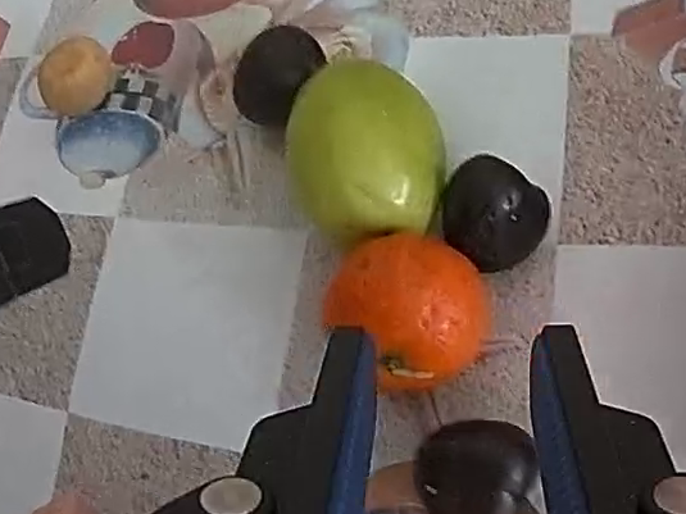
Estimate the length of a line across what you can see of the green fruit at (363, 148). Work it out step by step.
Physical span ≈ 3.7 cm
Endpoints: (287, 160), (442, 136)
Span in the image = √((442 - 287)² + (160 - 136)²) = 157 px
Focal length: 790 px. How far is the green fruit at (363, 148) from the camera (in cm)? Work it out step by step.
Depth = focal length × physical span / span in the image = 790 × 3.7 / 157 = 18.6 cm
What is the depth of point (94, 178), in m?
0.239
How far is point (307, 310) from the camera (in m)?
0.202
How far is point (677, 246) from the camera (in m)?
0.188
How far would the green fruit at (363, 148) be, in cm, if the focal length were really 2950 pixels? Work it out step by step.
Depth = focal length × physical span / span in the image = 2950 × 3.7 / 157 = 69.5 cm
